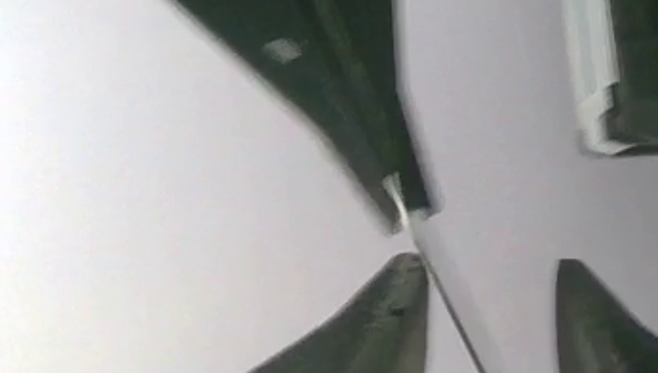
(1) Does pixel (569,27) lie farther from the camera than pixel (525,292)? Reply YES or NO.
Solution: NO
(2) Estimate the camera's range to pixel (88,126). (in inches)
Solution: About 27.5 in
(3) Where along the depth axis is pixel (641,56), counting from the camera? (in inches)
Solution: About 15.7 in
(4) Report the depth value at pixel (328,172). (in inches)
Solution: About 26.3 in
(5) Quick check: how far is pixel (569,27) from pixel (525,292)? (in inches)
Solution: About 8.5 in
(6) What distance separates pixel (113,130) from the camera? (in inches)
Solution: About 27.4 in
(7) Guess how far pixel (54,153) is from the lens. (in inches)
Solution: About 27.6 in
